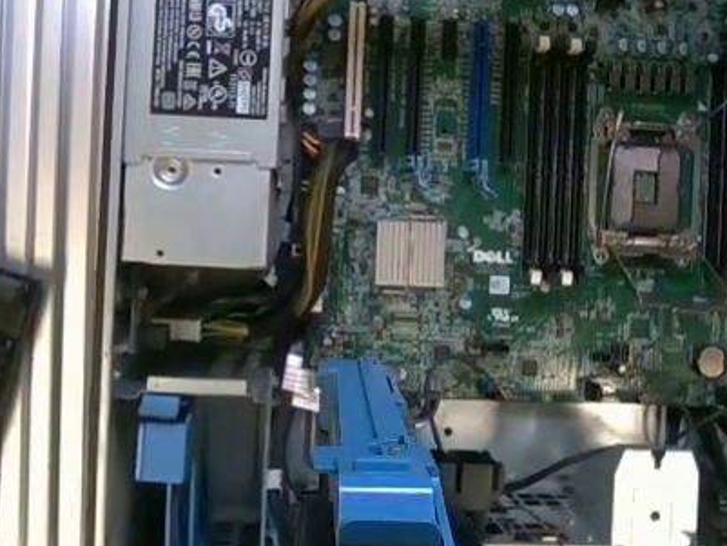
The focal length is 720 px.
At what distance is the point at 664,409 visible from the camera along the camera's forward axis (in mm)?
502

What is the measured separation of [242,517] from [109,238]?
0.809 feet

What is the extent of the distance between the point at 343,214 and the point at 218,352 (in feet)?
0.430

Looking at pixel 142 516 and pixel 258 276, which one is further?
pixel 258 276

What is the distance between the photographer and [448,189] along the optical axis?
0.467 metres

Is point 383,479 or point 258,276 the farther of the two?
point 258,276

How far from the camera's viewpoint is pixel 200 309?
37.8cm

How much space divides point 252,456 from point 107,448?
185 mm

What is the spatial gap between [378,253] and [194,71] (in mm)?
190

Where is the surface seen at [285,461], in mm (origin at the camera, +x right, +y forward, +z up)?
(-45, 416, -109)

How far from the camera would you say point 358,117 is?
0.446 m

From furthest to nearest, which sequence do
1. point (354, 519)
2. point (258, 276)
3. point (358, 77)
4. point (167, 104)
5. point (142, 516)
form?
point (358, 77) > point (258, 276) > point (142, 516) > point (167, 104) > point (354, 519)

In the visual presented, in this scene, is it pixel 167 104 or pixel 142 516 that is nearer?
pixel 167 104

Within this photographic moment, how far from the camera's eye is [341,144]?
386mm

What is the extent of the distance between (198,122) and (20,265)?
9.01 inches

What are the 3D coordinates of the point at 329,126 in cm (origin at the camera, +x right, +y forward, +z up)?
(-2.2, 45.3, 9.4)

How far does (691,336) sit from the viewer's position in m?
0.490

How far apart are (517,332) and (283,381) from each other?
16.5 cm

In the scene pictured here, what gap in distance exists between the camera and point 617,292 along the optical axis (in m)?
0.482

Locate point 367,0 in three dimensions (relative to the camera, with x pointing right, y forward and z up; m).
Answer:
(0.002, 0.458, 0.177)

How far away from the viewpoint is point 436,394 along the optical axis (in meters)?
0.471

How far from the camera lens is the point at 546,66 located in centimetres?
47.1

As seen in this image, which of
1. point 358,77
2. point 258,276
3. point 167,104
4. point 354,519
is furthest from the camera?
point 358,77
